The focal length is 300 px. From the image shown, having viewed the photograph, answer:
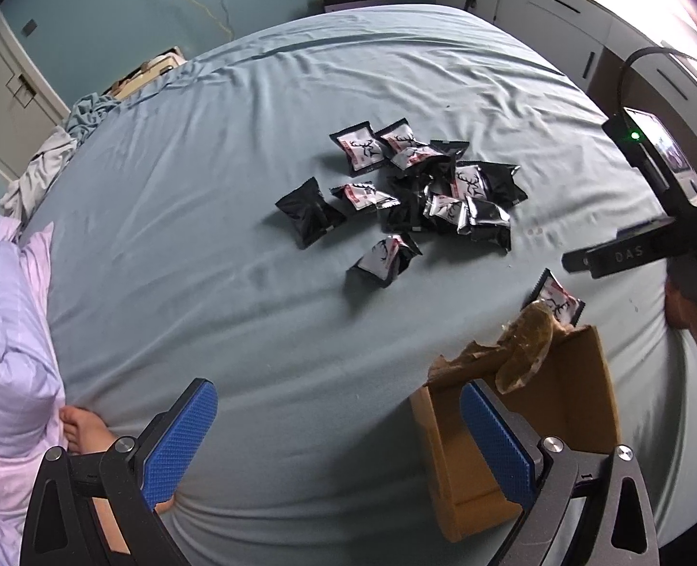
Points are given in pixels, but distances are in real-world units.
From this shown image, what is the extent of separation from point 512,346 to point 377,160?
0.28 meters

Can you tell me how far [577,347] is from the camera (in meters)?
0.22

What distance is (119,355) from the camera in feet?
0.98

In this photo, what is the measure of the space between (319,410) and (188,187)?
0.37 m

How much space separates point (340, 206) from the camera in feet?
1.13

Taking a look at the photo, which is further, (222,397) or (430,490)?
(222,397)

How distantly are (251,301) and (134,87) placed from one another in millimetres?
1387

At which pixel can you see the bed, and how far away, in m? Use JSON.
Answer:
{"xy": [246, 303], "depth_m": 0.310}

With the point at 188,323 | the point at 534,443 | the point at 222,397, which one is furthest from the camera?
the point at 188,323

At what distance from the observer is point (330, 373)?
0.28 metres

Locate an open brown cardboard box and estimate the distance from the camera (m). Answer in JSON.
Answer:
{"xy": [573, 399], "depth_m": 0.219}

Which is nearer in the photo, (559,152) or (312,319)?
(312,319)

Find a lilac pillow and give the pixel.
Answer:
(2, 331)

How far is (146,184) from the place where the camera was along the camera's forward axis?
41.2 cm

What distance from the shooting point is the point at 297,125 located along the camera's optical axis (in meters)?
0.41

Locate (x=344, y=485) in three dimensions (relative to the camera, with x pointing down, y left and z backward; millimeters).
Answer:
(190, 3, -232)

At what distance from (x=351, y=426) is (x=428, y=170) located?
296mm

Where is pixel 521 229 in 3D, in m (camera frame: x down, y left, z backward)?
(-0.068, -0.215, -0.319)

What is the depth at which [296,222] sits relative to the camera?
0.34 m

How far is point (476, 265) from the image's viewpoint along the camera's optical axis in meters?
0.31
